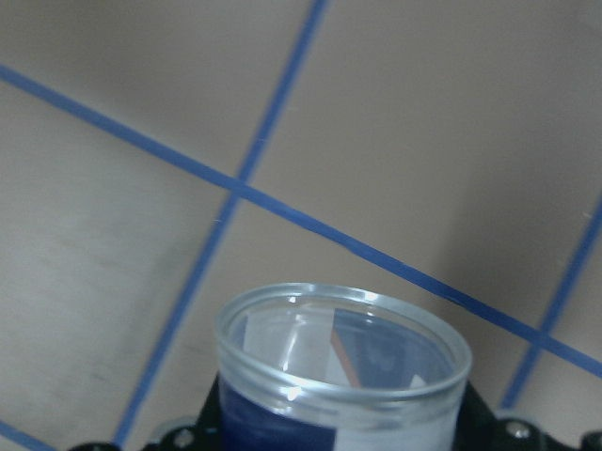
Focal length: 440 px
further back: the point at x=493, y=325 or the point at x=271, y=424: the point at x=493, y=325
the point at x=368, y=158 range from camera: 0.309 meters
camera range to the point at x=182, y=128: 0.310 meters
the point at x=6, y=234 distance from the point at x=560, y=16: 0.423 meters
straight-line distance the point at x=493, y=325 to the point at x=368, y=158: 0.149 meters
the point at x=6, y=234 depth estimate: 0.314 meters
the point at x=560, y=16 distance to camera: 0.303 meters
